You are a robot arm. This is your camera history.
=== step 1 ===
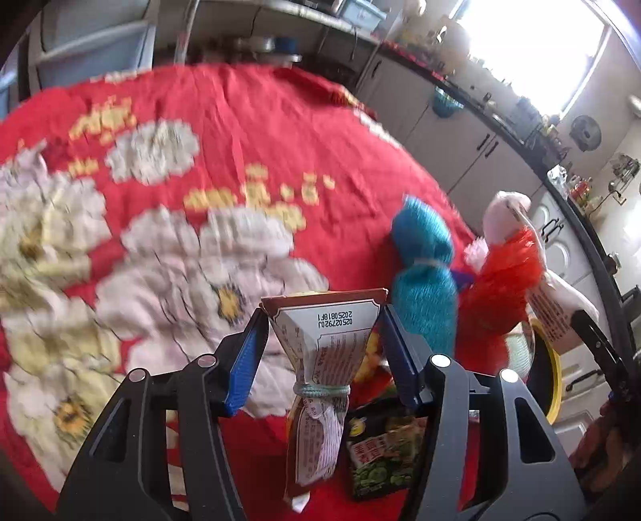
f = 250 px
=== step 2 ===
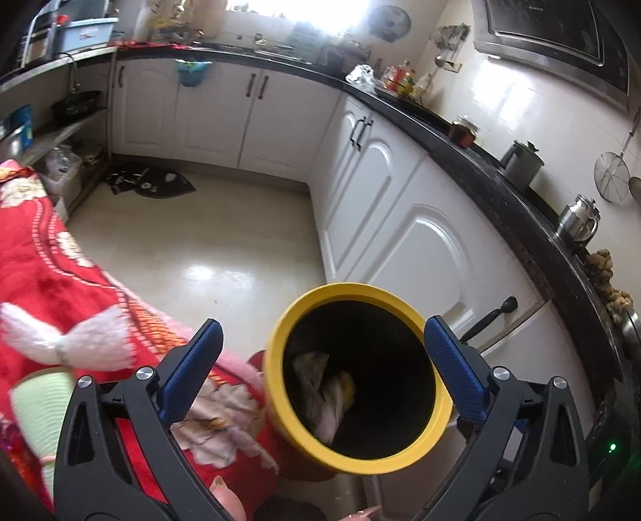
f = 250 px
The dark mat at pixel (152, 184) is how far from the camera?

41.8 inches

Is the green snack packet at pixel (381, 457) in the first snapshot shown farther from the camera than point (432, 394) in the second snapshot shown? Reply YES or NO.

NO

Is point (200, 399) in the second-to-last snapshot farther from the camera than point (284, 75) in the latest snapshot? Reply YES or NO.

NO

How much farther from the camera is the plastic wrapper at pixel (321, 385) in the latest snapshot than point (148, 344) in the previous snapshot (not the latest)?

11.6 inches

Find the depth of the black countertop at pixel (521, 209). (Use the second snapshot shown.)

9.2 inches

